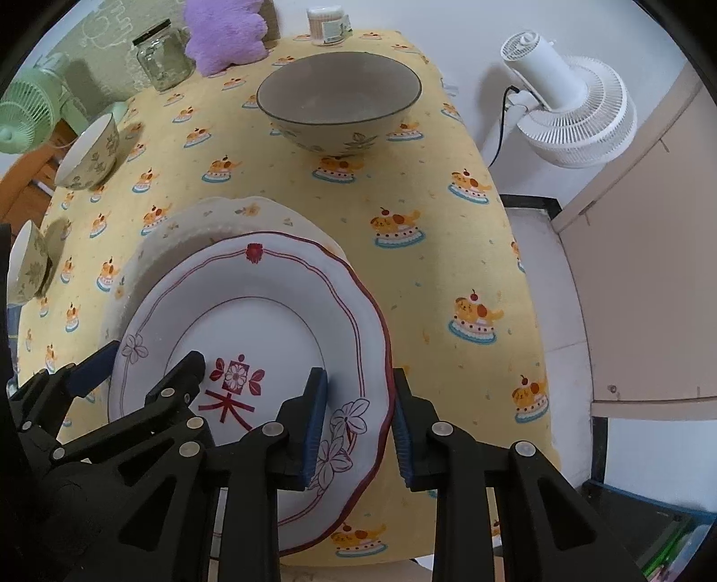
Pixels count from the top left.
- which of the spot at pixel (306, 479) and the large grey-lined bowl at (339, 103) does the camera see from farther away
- the large grey-lined bowl at (339, 103)
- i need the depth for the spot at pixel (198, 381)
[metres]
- about 0.135 meters
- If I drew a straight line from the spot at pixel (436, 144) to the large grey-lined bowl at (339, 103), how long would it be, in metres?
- about 0.099 meters
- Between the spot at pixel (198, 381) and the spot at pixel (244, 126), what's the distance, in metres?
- about 0.261 meters
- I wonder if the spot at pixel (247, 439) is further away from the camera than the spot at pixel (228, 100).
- nope
